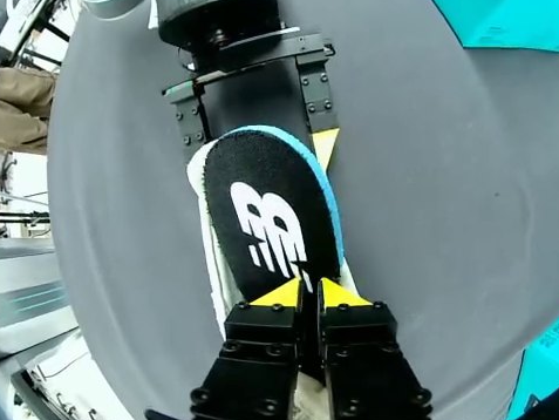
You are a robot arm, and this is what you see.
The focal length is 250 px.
From the look of it, the surface at (123, 250) is 250mm from the camera.
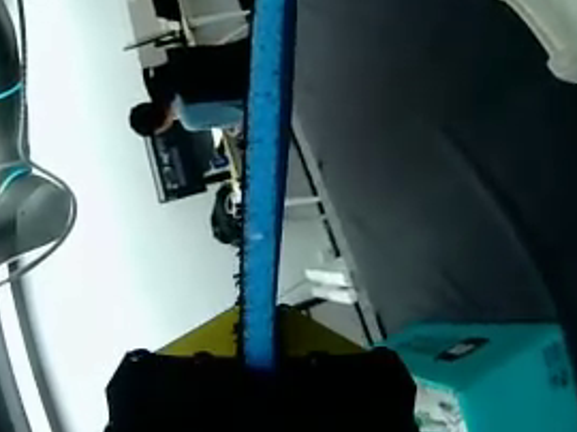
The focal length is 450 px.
From the look of it, the surface at (101, 407) is 2880mm from the camera.
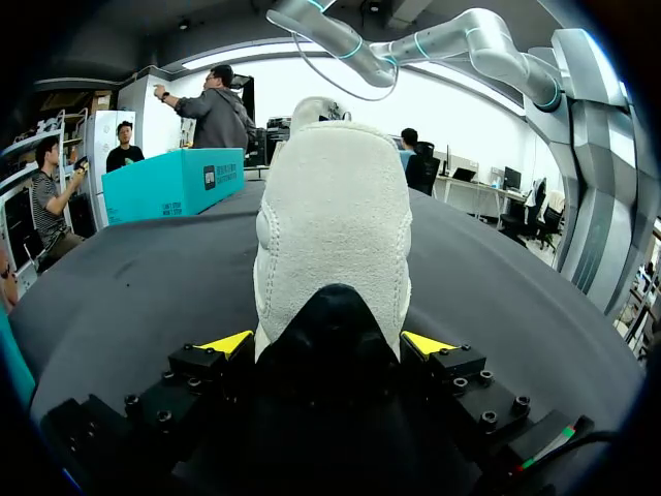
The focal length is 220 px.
From the look of it, the surface at (175, 156) is 303mm from the camera.
